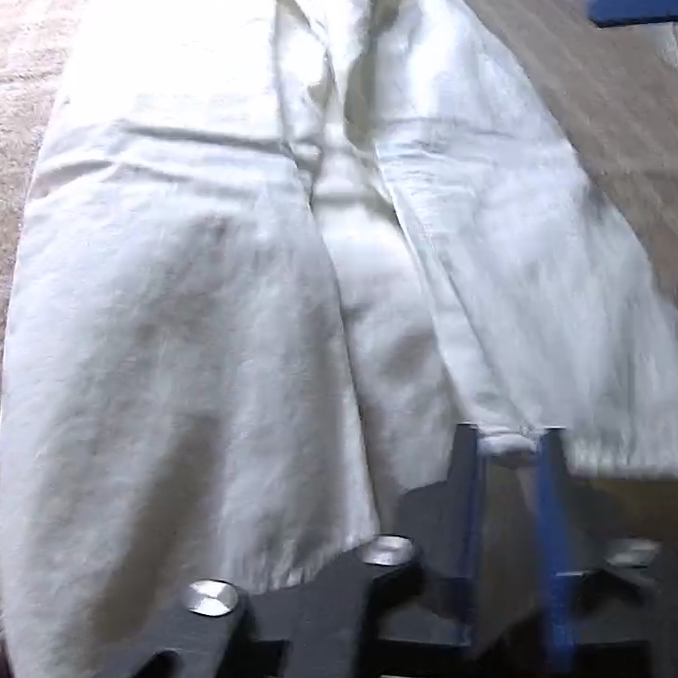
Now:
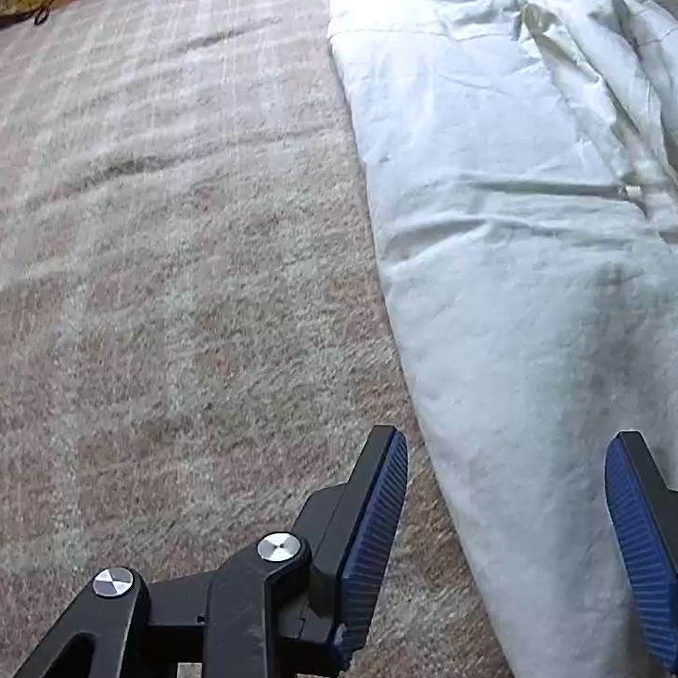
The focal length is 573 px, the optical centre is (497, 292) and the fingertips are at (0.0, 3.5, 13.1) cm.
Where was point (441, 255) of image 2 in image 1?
[65, 194]
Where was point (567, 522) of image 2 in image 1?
[54, 471]
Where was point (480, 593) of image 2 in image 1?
out of view
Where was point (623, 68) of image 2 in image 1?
[348, 30]
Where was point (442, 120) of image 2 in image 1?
[137, 68]
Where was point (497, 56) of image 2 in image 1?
[230, 13]
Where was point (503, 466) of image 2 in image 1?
[21, 402]
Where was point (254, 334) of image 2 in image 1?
out of view
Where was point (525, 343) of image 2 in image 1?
[83, 282]
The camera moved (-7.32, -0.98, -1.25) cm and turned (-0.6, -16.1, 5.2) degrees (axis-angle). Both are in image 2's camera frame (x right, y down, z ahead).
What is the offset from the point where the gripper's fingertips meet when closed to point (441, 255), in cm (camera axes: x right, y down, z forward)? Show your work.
Match in image 1: (65, 194)
Lens distortion: too large to triangulate
Estimated depth ~ 17.9 cm
Right of the camera = (x - centre x) * depth / focal length = (441 - 497) * 17.9 / 573 = -1.7 cm
Down from the camera = (y - centre y) * depth / focal length = (255 - 292) * 17.9 / 573 = -1.2 cm
Offset = (right, down, depth) - fingertips = (-1.7, -1.2, 17.9) - (0.0, 3.5, 13.1) = (-1.7, -4.7, 4.8) cm
Between the fingers? no
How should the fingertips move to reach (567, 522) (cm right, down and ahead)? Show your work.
Match in image 1: (54, 471)
Lens distortion: too large to triangulate
Estimated depth ~ 12.0 cm
Right of the camera ~ 1.6 cm
Down from the camera ~ 5.1 cm
Offset = (right, down, depth) - fingertips = (1.6, 5.1, 12.0) - (0.0, 3.5, 13.1) = (1.6, 1.6, -1.1) cm
Between the fingers? maybe
